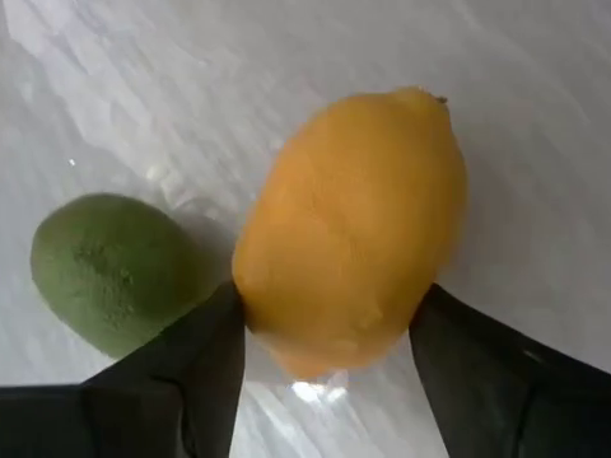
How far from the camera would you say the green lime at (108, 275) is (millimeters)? Roughly 106 millimeters from the viewpoint.
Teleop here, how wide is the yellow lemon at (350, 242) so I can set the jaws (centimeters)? Looks like 4.4 centimeters.
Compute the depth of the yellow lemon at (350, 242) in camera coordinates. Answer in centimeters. Roughly 8.3 centimeters.
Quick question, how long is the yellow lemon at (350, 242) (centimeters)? 7.3 centimeters end to end.
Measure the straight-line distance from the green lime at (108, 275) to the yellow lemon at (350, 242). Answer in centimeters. Roughly 6.4 centimeters.
